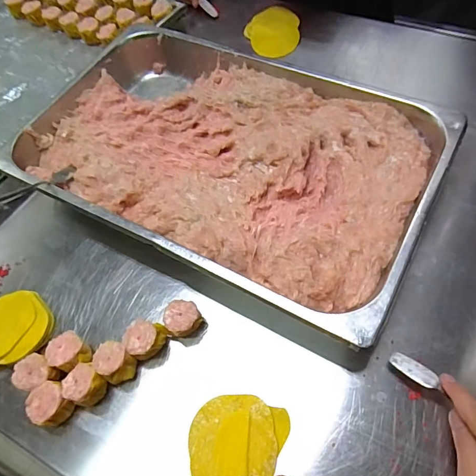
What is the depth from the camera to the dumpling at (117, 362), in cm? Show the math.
Opposite edges: (100, 344), (129, 380)
Physical span parallel to the image plane: about 4.9 cm
Span in pixels = sqrt((129 - 100)^2 + (380 - 344)^2) = 46 px
Focal length: about 390 px
Distance = focal length * physical span / span in pixels = 390 * 4.9 / 46 = 41.5 cm
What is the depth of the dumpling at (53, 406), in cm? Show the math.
Opposite edges: (25, 412), (61, 387)
Physical span parallel to the image plane: about 4.4 cm
Span in pixels = sqrt((61 - 25)^2 + (412 - 387)^2) = 44 px
Distance = focal length * physical span / span in pixels = 390 * 4.4 / 44 = 39.0 cm
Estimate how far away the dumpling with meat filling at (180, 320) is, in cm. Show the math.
Opposite edges: (162, 318), (203, 318)
Physical span parallel to the image plane: about 4.4 cm
Span in pixels = 203 - 162 = 41 px
Distance = focal length * physical span / span in pixels = 390 * 4.4 / 41 = 41.9 cm
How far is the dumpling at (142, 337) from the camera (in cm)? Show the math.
Opposite edges: (121, 340), (166, 339)
Physical span parallel to the image plane: about 4.8 cm
Span in pixels = sqrt((166 - 121)^2 + (340 - 339)^2) = 45 px
Distance = focal length * physical span / span in pixels = 390 * 4.8 / 45 = 41.6 cm
